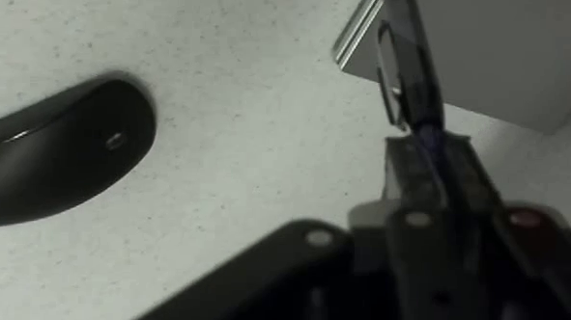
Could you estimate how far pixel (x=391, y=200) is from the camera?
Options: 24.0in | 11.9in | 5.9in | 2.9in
5.9in
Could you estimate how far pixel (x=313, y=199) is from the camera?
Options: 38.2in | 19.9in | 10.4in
19.9in
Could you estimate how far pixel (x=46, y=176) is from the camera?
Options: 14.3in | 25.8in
14.3in
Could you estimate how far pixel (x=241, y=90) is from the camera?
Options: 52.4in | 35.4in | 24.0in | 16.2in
16.2in
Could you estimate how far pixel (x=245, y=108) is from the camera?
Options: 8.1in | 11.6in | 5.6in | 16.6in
16.6in
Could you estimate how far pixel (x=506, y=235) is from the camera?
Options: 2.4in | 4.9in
4.9in
